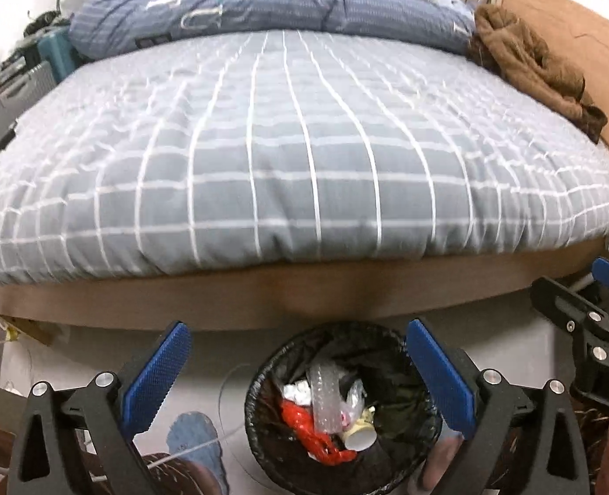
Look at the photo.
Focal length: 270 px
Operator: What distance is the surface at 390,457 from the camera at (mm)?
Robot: 314 mm
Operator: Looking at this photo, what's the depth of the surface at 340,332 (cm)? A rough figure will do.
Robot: 39 cm
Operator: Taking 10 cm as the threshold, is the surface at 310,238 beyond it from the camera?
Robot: yes
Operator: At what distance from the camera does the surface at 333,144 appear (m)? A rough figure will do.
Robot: 0.21 m
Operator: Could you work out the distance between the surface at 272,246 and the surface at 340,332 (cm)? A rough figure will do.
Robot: 24 cm
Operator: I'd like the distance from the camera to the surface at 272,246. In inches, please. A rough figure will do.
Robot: 8 in
